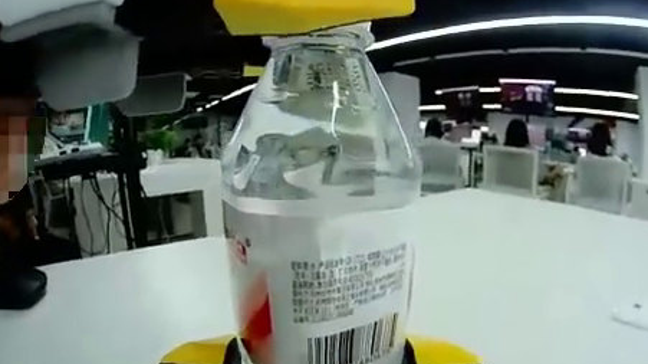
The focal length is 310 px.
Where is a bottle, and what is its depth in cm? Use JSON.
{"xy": [321, 160], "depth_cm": 6.6}
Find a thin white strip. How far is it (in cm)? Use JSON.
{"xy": [532, 20], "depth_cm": 233.5}
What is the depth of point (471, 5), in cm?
261.7
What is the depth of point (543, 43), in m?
2.919
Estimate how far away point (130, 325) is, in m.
0.193
